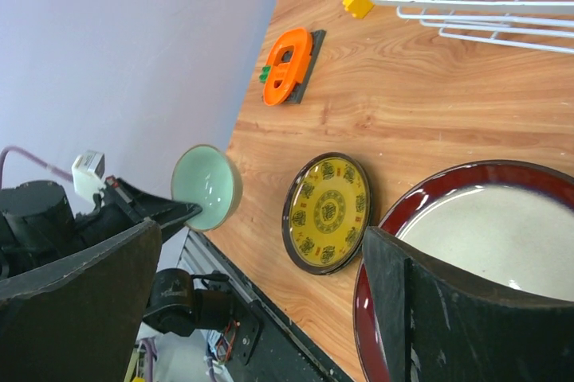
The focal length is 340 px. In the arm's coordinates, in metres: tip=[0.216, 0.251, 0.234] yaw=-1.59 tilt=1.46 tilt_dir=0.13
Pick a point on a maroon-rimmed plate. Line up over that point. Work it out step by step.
Maroon-rimmed plate: pixel (527, 187)
Spot straight below the gripper: (497, 292)
Offset right in the image ≈ 0.056 m
Offset up in the image ≈ 0.051 m
Image right, in the arm's axes = (cos(yaw), sin(yaw)) = (cos(-1.59), sin(-1.59)) = (-0.019, -1.000)
Image up, in the arm's axes = (-sin(yaw), cos(yaw)) = (1.000, -0.019)
Move = offset right * image right + offset up * image up = 0.056 * (-0.019, -1.000) + 0.051 * (1.000, -0.019) = (0.050, -0.057) m
Goal = tip + move = (0.216, 0.251) + (0.050, -0.057) = (0.266, 0.194) m
Length of the move = sqrt(0.050^2 + (-0.057)^2) = 0.076 m
Lined up already (within 0.02 m)? 0.076 >= 0.02, so no
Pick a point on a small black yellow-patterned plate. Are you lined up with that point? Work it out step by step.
Small black yellow-patterned plate: pixel (328, 203)
Spot straight below the gripper: (497, 292)
Offset right in the image ≈ -0.160 m
Offset up in the image ≈ 0.138 m
Image right, in the arm's axes = (cos(yaw), sin(yaw)) = (cos(-1.59), sin(-1.59)) = (-0.019, -1.000)
Image up, in the arm's axes = (-sin(yaw), cos(yaw)) = (1.000, -0.019)
Move = offset right * image right + offset up * image up = -0.160 * (-0.019, -1.000) + 0.138 * (1.000, -0.019) = (0.141, 0.157) m
Goal = tip + move = (0.216, 0.251) + (0.141, 0.157) = (0.357, 0.408) m
Length of the move = sqrt(0.141^2 + 0.157^2) = 0.211 m
Lined up (within 0.02 m)? 0.211 >= 0.02, so no
